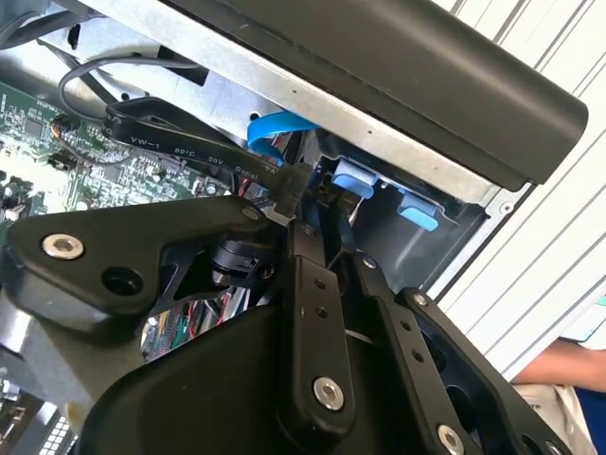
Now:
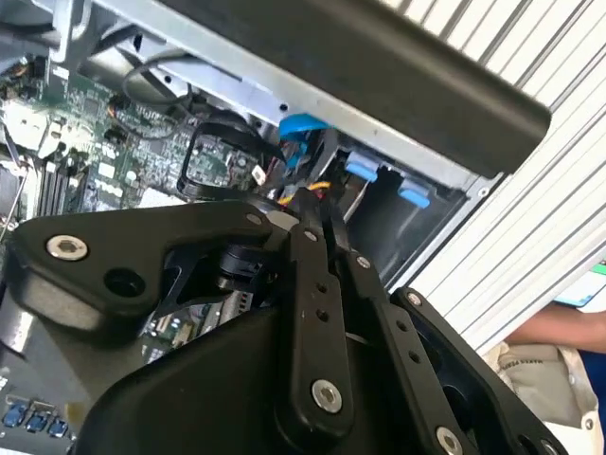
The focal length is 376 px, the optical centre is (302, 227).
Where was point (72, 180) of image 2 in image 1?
[9, 213]
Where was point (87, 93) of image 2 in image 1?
[29, 112]
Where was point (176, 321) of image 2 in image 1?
hidden
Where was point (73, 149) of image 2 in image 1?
[13, 177]
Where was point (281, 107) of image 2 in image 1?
[252, 116]
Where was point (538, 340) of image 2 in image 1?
[541, 380]
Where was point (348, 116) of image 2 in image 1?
[335, 110]
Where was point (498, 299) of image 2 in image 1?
[500, 337]
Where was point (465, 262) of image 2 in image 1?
[462, 297]
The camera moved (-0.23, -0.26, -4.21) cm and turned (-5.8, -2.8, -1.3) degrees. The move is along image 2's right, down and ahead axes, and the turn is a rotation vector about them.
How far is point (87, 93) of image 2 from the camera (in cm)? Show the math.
Same point in image 1: (29, 112)
Lens distortion: small
Corrected for the turn = (29, 112) rotated by (5.8, 2.8, 1.3) degrees = (50, 68)
Shift in x = 50 - 87 = -37 px
Pixels from centre = 50 - 302 = -252 px
Depth = (focal length * move right - pixels from centre * move ahead) / shift = (376 * (-0.23) - (-252) * (-4.21)) / (-37) = (-86.48 - 1060.92) / (-37) = -1147.4 / (-37) = 31.0 cm
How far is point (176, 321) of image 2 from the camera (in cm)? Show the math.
Same point in image 1: hidden, so can't triangulate
Depth ~ 43.7 cm
